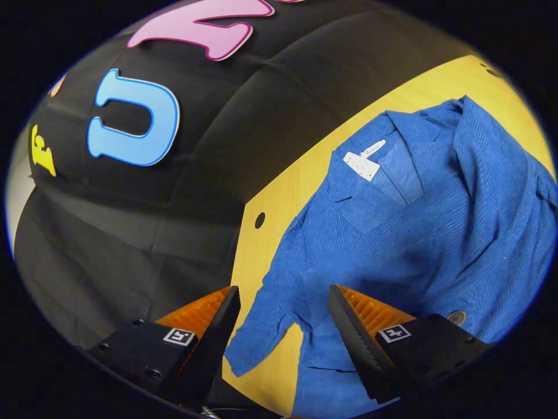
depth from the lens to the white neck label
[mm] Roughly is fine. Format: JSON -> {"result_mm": 299}
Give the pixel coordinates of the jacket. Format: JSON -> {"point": [418, 221]}
